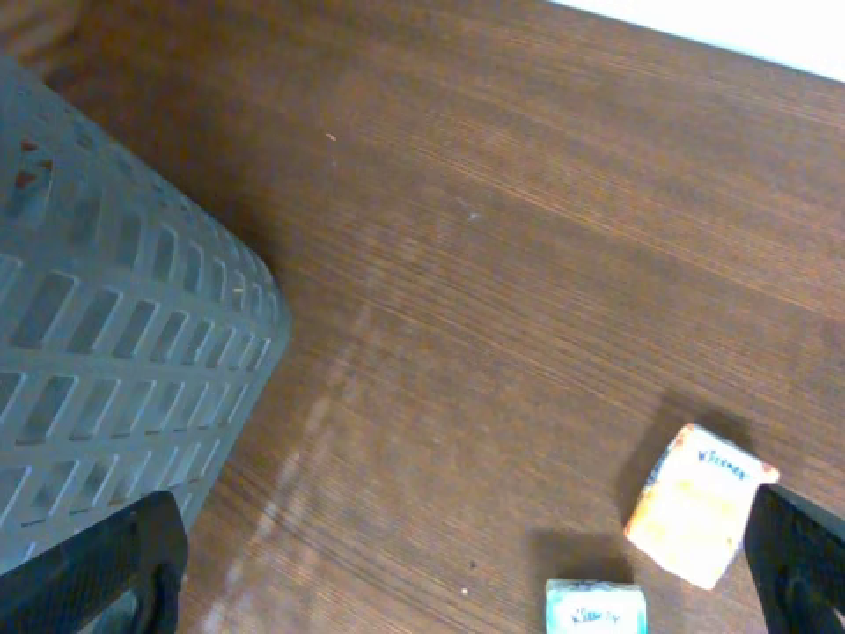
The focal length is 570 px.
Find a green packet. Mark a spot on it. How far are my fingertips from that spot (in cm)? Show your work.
Where the fingertips would meet: pixel (463, 520), depth ≈ 9.5 cm
Green packet: pixel (592, 606), depth ≈ 31.3 cm
Ahead = object depth - fingertip depth = 31.3 - 9.5 = 21.8 cm
Right of the fingertips ≈ 6.9 cm
Down from the fingertips ≈ 12.5 cm
Total distance = sqrt(ahead^2 + right^2 + down^2) = sqrt(21.8^2 + 6.9^2 + 12.5^2) = 26.1 cm
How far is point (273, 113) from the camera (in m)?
0.442
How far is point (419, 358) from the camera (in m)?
0.384
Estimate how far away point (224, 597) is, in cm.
37.6
